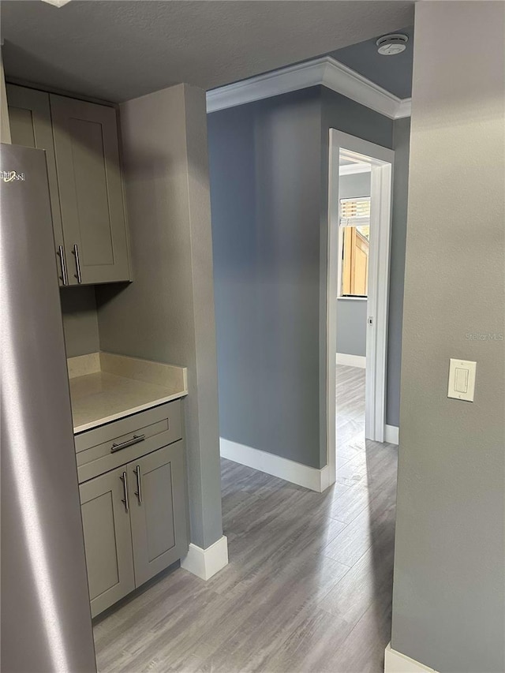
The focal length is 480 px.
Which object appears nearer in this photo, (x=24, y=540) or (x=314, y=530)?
(x=24, y=540)

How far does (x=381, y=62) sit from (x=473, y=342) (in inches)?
75.8

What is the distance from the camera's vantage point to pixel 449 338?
1471 mm

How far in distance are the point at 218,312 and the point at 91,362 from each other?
108cm

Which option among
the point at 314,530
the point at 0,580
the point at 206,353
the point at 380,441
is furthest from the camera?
the point at 380,441

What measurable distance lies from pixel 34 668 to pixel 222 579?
1.14 m

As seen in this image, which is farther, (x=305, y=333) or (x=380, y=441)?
(x=380, y=441)

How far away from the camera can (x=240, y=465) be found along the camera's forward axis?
351cm

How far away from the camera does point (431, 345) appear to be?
1.51 metres

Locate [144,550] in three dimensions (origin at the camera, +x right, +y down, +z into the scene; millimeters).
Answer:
(-484, 955, 2131)

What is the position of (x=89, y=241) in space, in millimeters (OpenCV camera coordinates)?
(-751, -440, 2199)

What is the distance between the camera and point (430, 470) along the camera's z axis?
1.57m

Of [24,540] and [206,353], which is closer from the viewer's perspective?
[24,540]

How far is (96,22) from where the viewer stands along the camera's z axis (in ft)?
4.79

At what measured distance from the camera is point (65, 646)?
140 centimetres

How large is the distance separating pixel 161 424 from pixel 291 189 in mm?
1627

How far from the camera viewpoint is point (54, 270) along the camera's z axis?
1.28 meters

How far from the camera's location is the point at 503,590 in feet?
4.84

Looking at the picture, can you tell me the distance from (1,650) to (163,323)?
139cm

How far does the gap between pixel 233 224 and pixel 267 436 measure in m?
1.48

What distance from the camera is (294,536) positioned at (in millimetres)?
2676

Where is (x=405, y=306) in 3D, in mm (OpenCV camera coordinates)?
(492, -97, 1538)

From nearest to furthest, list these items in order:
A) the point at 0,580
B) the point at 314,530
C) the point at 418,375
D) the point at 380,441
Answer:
1. the point at 0,580
2. the point at 418,375
3. the point at 314,530
4. the point at 380,441
